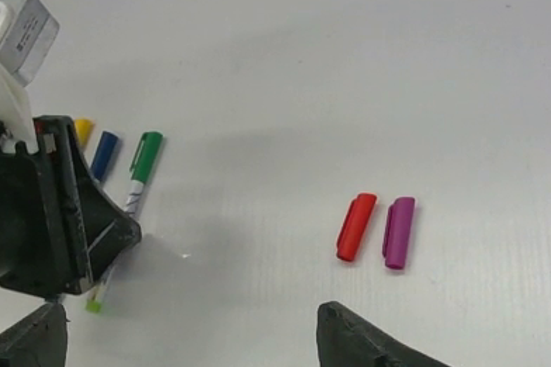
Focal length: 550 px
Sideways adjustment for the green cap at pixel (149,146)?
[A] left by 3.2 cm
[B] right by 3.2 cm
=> A
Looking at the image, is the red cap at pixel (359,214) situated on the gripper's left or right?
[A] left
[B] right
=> B
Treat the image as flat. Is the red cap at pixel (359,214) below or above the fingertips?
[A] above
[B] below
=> A
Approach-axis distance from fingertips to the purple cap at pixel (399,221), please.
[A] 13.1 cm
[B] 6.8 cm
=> A
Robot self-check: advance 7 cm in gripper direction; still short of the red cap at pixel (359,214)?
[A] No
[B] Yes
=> B
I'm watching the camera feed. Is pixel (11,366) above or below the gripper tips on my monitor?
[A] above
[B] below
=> B
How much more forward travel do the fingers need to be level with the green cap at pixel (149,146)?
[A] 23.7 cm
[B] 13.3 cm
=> A
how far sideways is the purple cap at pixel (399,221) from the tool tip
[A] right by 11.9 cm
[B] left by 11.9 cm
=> A
